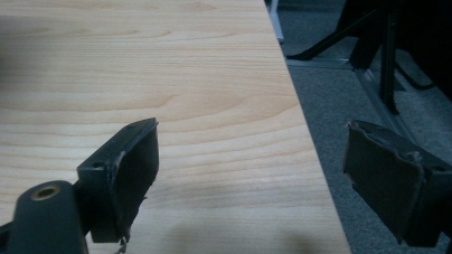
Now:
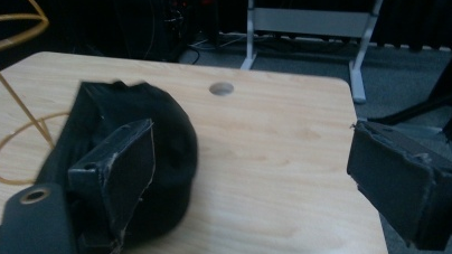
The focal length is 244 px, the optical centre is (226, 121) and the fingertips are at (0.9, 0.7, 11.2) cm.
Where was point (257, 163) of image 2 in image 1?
[124, 37]
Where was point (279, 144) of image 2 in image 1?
[159, 18]
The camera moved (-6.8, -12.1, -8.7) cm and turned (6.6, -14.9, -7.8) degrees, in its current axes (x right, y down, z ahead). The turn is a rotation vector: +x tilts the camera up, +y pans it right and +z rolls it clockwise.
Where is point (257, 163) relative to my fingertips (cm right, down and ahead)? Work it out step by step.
Same point in image 1: (124, 37)
Lens distortion: small
With the camera's turn undone = (124, 37) rotated by (-6.6, 14.9, 7.8) degrees = (204, 64)
Shift in y = 64 - 163 = -99 px
Pixels from centre = 64 - 121 = -57 px
Depth = (focal length * move down - pixels from centre * move ahead) / shift = (244 * (-12.1) - (-57) * (-8.7)) / (-99) = (-2952.4 - 495.9) / (-99) = -3448.3 / (-99) = 34.8 cm
Right of the camera = (x - centre x) * depth / focal length = (257 - 226) * 34.8 / 244 = 4.4 cm
Down from the camera = (y - centre y) * depth / focal length = (163 - 121) * 34.8 / 244 = 6.0 cm
From the fingertips = (right, down, depth) - fingertips = (4.4, 6.0, 34.8) - (0.9, 0.7, 11.2) = (3.5, 5.3, 23.6) cm
Would the fingertips close on that exact spot? no
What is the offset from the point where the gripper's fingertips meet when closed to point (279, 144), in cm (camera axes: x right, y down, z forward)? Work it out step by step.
Same point in image 1: (159, 18)
Lens distortion: small
With the camera's turn undone = (159, 18) rotated by (-6.6, 14.9, 7.8) degrees = (237, 49)
Shift in y = 49 - 144 = -95 px
Pixels from centre = 49 - 121 = -72 px
Depth = (focal length * move down - pixels from centre * move ahead) / shift = (244 * (-12.1) - (-72) * (-8.7)) / (-95) = (-2952.4 - 626.4) / (-95) = -3578.8 / (-95) = 37.7 cm
Right of the camera = (x - centre x) * depth / focal length = (279 - 226) * 37.7 / 244 = 8.2 cm
Down from the camera = (y - centre y) * depth / focal length = (144 - 121) * 37.7 / 244 = 3.6 cm
From the fingertips = (right, down, depth) - fingertips = (8.2, 3.6, 37.7) - (0.9, 0.7, 11.2) = (7.3, 2.9, 26.5) cm
Would the fingertips close on that exact spot? no
